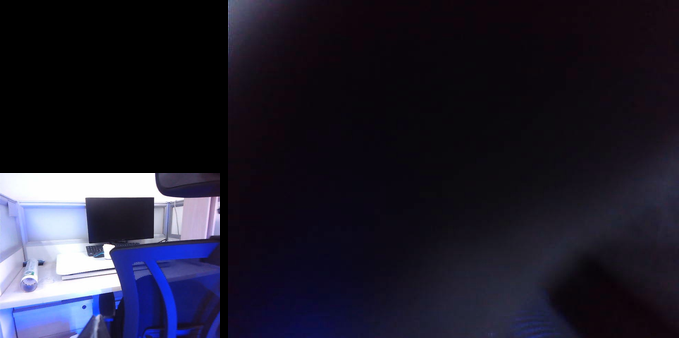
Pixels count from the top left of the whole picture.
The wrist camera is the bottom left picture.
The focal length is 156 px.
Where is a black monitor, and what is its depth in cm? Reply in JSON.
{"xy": [120, 219], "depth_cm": 115.2}
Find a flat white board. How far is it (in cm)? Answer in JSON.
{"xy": [83, 263], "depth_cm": 95.9}
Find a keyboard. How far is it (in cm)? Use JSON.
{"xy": [94, 249], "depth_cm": 121.1}
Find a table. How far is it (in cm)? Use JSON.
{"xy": [69, 286], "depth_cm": 76.1}
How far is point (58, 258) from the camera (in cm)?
110.9
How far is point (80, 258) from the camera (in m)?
1.077
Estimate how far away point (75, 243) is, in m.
1.285
